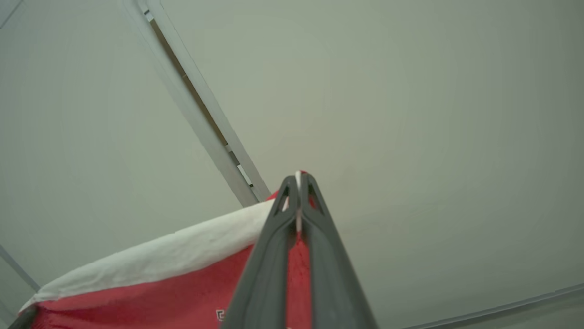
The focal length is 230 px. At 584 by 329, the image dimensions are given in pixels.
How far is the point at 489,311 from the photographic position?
1.785 feet

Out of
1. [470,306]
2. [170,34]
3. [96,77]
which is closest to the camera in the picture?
[170,34]

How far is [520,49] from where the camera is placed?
1.263 feet

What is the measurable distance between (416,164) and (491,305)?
1.531 feet

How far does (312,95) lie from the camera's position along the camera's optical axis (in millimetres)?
458

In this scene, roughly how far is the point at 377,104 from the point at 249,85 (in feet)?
0.863

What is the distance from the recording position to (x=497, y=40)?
0.385 m

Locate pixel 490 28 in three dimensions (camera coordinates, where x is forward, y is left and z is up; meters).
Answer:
(0.380, -0.352, 0.241)

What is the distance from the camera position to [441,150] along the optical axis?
1.521 ft

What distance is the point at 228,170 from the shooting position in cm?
54.7

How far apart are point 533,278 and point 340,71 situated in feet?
2.298

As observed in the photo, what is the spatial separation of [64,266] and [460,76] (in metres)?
1.275

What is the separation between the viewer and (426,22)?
1.277 feet

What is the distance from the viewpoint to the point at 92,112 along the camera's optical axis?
21.26 inches

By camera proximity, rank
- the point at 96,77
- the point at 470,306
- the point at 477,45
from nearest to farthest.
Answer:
the point at 477,45, the point at 96,77, the point at 470,306

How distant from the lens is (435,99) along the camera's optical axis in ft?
1.423

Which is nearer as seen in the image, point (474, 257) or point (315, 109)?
point (315, 109)

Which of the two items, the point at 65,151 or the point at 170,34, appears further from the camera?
the point at 65,151

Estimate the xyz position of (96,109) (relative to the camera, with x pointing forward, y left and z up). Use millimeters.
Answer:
(536, 480, 133)

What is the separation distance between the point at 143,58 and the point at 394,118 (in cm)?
54.9

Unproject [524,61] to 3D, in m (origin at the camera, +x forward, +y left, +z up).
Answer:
(0.391, -0.427, 0.189)

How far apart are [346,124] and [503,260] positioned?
51.3cm

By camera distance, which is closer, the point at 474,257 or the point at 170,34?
the point at 170,34
